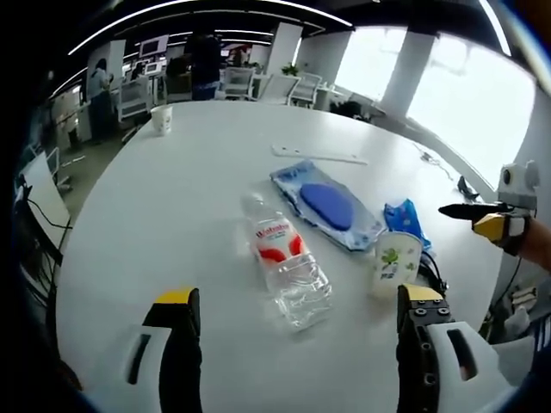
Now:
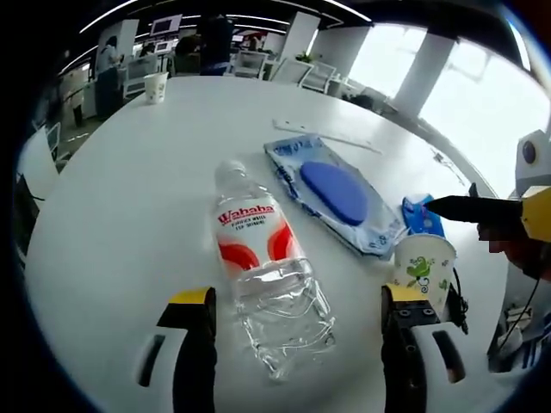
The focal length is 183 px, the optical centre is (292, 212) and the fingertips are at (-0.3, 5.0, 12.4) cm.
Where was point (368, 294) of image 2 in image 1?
[356, 276]
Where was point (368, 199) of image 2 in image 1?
[353, 209]
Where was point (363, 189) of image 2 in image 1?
[350, 201]
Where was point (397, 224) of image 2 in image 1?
[378, 226]
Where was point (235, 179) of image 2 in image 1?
[259, 208]
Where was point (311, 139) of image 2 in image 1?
[305, 165]
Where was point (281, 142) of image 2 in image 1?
[282, 170]
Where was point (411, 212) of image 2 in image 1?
[391, 215]
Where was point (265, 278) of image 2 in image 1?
[288, 268]
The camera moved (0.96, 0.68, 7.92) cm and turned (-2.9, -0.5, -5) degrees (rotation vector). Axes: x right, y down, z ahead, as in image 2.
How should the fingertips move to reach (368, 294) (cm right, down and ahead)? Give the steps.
Match in image 1: (356, 276)
Lens distortion: too large to triangulate
Depth by eye ~ 15.6 cm
Right of the camera ~ 7.5 cm
Down from the camera ~ 8.2 cm
From the fingertips = (right, down, depth) - fingertips = (7.5, 8.2, 15.6) - (-0.3, 5.0, 12.4) = (7.8, 3.2, 3.2) cm
If I closed now, would that point be between the fingertips? no
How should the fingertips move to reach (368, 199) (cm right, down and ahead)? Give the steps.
Match in image 1: (353, 209)
Lens distortion: small
Without the rotation = (353, 209) rotated by (2.9, 0.5, 5) degrees = (355, 205)
Parallax in x = 355 - 368 = -13 px
Pixels from centre = 355 - 292 = 63 px
Depth = (focal length * move right - pixels from centre * move ahead) / parallax = (183 * 0.96 - 63 * 7.92) / (-13) = (175.68 - 498.96) / (-13) = -323.28 / (-13) = 24.9 cm
Right of the camera ~ 11.0 cm
Down from the camera ~ -1.9 cm
From the fingertips = (right, down, depth) - fingertips = (11.0, -1.9, 24.9) - (-0.3, 5.0, 12.4) = (11.3, -6.9, 12.5) cm
If I closed now, would that point be between the fingertips? no
